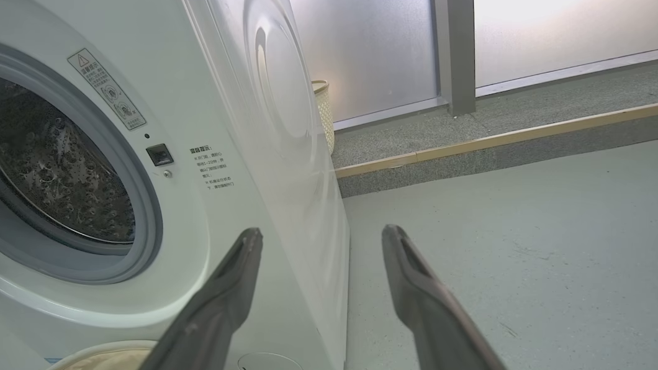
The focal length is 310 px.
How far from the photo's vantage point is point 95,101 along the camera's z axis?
0.296 meters

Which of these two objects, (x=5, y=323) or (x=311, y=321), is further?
(x=5, y=323)

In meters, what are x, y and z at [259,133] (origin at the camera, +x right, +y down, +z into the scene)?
(-0.077, -0.057, 0.341)

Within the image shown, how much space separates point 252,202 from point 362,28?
1056 mm

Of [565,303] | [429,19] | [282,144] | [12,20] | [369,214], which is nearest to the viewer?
[12,20]

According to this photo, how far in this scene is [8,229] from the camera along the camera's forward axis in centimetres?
42.7

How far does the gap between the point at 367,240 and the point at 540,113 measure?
69.8 cm

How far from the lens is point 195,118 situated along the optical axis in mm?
279

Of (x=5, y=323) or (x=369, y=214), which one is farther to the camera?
(x=369, y=214)

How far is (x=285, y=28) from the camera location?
51.3 centimetres

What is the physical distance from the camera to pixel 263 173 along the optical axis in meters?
0.333

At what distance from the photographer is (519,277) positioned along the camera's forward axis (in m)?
0.640

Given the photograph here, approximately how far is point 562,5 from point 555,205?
2.470 feet

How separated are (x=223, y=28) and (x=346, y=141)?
3.032 ft

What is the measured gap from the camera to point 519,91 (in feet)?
3.842

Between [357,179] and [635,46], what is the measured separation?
114.5 cm

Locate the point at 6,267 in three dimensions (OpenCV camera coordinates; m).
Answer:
(-0.509, 0.130, 0.446)

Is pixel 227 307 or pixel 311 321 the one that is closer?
pixel 227 307

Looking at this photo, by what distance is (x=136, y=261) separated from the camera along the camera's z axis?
407mm

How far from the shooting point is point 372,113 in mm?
1290

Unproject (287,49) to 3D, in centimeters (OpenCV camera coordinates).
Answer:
(-6.9, -22.4, 50.9)

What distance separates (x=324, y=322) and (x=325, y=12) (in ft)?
3.555

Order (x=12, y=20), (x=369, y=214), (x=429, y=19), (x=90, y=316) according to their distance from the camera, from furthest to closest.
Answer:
(x=429, y=19)
(x=369, y=214)
(x=90, y=316)
(x=12, y=20)
